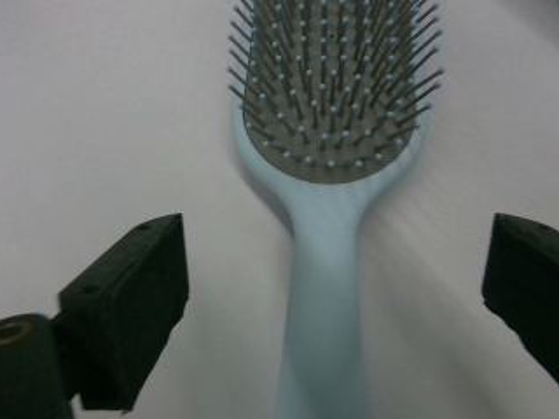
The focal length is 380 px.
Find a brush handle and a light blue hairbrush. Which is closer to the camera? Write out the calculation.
Brush handle: pixel (322, 384), depth ≈ 10.8 cm
Light blue hairbrush: pixel (331, 91), depth ≈ 12.8 cm
Comparison: 10.8 < 12.8
Closer to the camera: brush handle
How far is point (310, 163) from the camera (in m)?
0.12
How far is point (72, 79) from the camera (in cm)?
16.3
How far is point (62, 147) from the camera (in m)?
0.15
